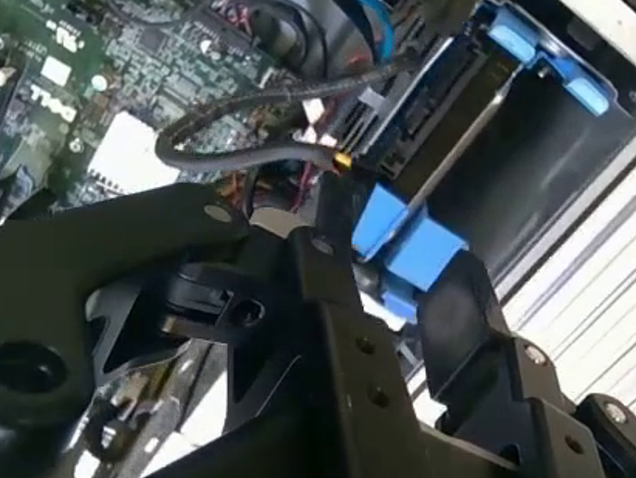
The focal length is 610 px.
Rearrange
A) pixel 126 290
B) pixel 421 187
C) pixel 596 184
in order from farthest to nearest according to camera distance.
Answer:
pixel 421 187
pixel 596 184
pixel 126 290

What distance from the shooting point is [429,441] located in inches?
3.27

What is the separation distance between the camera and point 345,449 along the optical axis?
68 millimetres

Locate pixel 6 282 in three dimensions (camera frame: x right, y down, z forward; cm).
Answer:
(-3.6, 0.5, 7.4)

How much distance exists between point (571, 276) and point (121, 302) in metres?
0.38

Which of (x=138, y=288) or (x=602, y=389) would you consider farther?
(x=602, y=389)

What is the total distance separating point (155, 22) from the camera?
0.34 meters

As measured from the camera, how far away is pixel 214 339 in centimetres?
10.2

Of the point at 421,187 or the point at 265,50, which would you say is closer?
the point at 421,187

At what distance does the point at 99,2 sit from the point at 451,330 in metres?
0.29

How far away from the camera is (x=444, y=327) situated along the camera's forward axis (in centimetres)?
13.4

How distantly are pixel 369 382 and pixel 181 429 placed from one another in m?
0.21

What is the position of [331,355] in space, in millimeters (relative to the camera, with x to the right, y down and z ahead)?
(2, 16, 82)

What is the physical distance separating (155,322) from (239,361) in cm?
1.5

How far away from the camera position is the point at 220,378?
255 mm

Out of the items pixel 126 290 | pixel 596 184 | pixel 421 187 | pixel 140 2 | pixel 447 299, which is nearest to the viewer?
pixel 126 290

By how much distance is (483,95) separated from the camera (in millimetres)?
211

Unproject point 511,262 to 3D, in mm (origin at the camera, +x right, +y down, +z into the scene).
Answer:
(74, 9, 226)

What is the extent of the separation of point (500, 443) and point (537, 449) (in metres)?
0.01

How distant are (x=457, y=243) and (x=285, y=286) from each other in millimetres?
142

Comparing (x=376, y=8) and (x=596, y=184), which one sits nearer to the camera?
(x=596, y=184)

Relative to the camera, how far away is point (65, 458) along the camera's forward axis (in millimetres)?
68

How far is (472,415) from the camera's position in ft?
0.36
